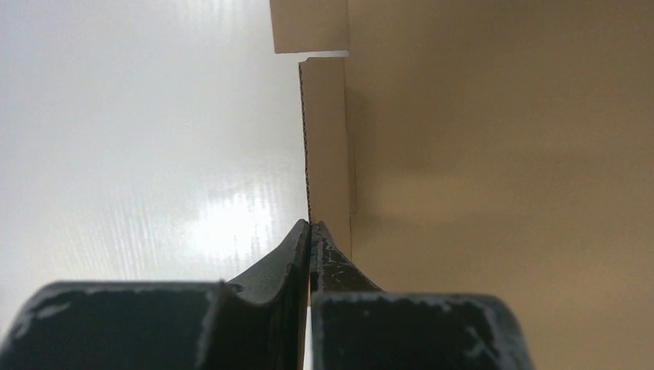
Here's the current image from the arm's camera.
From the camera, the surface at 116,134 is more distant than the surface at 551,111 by 3.6 centimetres.
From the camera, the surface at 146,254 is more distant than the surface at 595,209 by 4.8 centimetres.
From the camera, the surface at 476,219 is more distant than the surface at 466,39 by 2.8 centimetres.
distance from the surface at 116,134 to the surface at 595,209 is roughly 29.8 centimetres
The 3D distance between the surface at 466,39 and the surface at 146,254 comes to 25.0 centimetres.
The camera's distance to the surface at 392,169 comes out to 19.6 centimetres.
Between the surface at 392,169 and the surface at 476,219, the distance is 6.0 centimetres.
